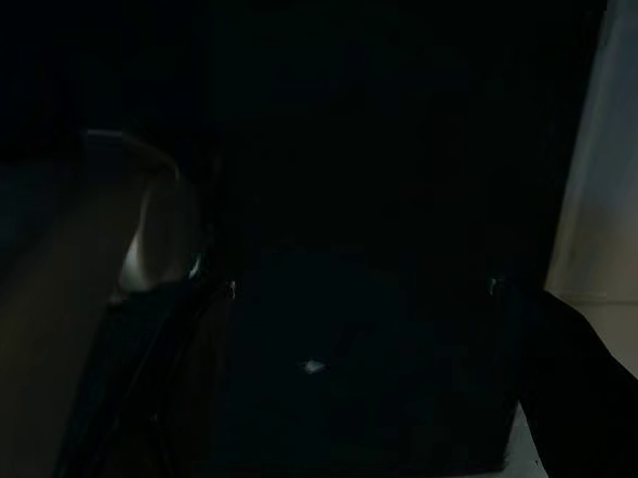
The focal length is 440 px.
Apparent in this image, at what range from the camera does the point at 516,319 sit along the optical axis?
93 millimetres

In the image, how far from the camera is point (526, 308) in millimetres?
92

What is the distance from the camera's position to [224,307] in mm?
107

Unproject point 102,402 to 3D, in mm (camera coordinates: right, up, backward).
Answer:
(-31, -23, -63)

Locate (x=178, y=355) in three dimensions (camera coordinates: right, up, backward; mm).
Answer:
(-23, -19, -74)

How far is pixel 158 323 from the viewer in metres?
0.080

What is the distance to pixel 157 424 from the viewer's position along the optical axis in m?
0.066

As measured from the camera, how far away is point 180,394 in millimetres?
72

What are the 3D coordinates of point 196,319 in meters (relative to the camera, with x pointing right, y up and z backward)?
(-0.023, -0.015, -0.083)

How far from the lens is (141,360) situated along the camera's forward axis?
70 millimetres

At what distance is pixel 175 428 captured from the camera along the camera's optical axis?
0.236 feet

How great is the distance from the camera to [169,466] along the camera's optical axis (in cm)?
7.0
